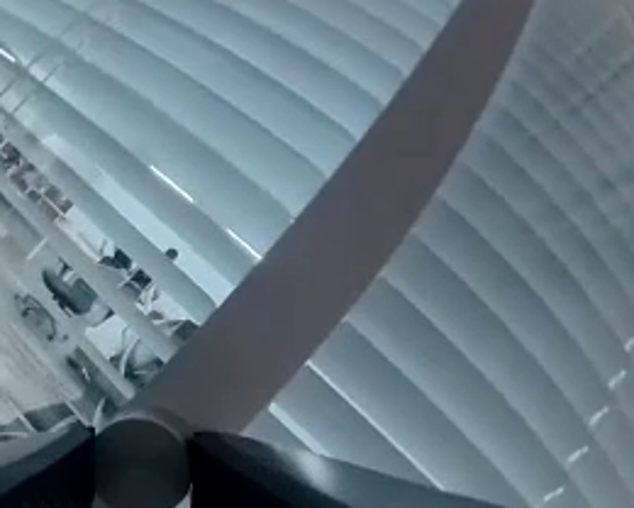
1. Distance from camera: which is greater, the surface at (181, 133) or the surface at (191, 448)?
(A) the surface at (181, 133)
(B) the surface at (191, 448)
(A) the surface at (181, 133)
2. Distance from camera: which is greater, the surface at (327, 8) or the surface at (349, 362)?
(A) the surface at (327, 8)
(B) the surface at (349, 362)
(A) the surface at (327, 8)
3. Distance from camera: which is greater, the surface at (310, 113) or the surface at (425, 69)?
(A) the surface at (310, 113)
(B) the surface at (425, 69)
(A) the surface at (310, 113)
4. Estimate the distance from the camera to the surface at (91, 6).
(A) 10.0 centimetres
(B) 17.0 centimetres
(B) 17.0 centimetres
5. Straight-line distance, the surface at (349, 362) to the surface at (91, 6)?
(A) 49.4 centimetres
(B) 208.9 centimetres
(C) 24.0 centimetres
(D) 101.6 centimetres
(C) 24.0 centimetres
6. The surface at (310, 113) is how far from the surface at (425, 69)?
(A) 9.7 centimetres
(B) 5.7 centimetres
(B) 5.7 centimetres
